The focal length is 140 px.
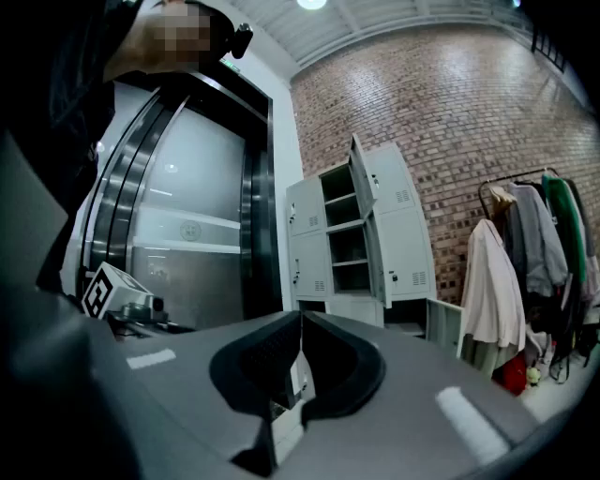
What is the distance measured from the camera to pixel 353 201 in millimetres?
996

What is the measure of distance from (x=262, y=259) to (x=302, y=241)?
1.146 feet

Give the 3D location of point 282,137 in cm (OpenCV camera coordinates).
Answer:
(-21.5, -119.9, 146.2)

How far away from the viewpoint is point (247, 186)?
123.5 centimetres

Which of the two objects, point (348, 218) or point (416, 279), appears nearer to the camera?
point (416, 279)

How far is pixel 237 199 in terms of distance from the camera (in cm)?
113.3

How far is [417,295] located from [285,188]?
1.31 meters

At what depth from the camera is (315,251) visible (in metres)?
1.02

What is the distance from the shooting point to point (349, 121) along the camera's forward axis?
4.446ft

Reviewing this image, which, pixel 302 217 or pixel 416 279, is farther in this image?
pixel 302 217

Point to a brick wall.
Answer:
[450, 112]

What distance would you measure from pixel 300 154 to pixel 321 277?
1.58 m

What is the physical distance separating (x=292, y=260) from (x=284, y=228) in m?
0.28

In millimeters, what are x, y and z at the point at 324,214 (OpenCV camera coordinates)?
(174, -176, 1007)

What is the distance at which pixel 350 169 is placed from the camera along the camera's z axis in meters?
0.94

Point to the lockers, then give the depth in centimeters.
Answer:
(356, 234), 106.1 centimeters

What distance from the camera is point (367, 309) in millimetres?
757

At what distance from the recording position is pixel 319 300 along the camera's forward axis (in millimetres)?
953
